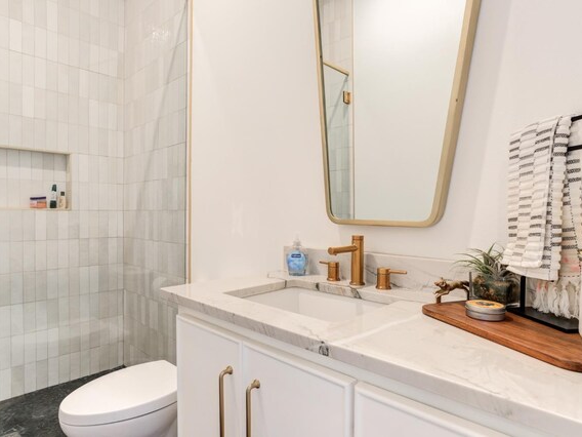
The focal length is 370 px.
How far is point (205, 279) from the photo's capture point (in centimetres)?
183

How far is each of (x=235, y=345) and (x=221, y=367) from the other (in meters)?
0.09

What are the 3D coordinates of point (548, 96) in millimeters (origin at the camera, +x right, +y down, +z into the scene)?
(587, -276, 832)

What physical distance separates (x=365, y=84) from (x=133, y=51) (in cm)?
182

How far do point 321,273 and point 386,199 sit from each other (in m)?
0.38

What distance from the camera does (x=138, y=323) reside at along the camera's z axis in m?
2.29

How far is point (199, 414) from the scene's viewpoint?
102 cm

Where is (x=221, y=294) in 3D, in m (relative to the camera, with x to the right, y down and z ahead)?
(-0.20, 0.23, 1.08)

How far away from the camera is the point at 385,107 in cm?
115

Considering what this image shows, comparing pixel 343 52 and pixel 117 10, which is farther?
pixel 117 10

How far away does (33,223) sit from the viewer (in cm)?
212

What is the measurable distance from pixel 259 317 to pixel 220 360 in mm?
199

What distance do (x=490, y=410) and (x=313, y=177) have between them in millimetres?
1000

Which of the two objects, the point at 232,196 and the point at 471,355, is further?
the point at 232,196

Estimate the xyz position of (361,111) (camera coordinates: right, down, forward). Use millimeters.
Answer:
(233, -356, 1216)

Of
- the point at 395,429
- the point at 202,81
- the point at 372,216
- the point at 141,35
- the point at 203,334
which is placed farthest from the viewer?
the point at 141,35

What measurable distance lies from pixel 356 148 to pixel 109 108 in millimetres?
1887

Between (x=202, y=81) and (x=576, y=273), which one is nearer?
(x=576, y=273)

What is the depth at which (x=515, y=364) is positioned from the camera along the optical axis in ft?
1.83

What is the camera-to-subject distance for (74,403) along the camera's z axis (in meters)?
1.38

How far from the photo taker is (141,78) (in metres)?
2.27

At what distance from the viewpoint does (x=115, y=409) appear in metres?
1.33

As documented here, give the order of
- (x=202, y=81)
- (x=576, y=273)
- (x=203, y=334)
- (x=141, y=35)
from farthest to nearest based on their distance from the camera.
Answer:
(x=141, y=35) → (x=202, y=81) → (x=203, y=334) → (x=576, y=273)
